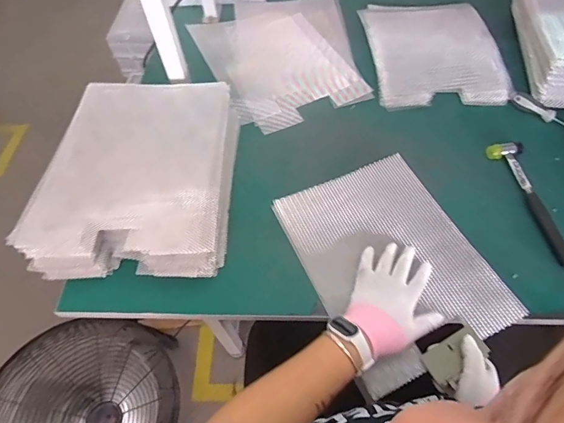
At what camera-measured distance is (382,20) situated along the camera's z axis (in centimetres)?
87.8

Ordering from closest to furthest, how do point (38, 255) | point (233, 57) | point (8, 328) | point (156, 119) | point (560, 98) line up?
point (38, 255) < point (156, 119) < point (560, 98) < point (233, 57) < point (8, 328)

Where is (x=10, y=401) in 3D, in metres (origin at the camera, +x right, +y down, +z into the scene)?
(-0.542, 0.380, 0.837)

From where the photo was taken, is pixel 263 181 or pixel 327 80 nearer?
pixel 263 181

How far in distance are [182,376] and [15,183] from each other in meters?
1.259

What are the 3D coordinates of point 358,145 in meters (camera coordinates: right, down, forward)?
(0.145, -0.124, 0.741)

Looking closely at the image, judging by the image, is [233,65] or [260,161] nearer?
[260,161]

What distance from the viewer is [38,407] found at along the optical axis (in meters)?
0.863

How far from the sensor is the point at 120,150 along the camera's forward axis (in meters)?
0.649

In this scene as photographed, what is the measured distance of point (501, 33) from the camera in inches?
36.23

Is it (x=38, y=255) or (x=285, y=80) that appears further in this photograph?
(x=285, y=80)

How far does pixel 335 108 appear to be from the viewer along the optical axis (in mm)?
790

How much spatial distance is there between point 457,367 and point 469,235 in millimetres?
209

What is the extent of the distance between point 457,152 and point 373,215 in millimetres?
209

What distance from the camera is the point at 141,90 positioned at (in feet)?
2.280

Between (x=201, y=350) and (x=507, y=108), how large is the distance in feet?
3.434

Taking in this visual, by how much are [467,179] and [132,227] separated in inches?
21.48

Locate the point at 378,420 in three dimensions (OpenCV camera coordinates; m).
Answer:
(0.087, 0.186, 0.354)

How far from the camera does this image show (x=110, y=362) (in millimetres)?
994

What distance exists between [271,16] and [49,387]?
969 millimetres

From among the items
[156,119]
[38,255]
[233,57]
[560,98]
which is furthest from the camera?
[233,57]

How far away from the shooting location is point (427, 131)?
0.737m

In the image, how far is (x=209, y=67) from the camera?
2.805ft
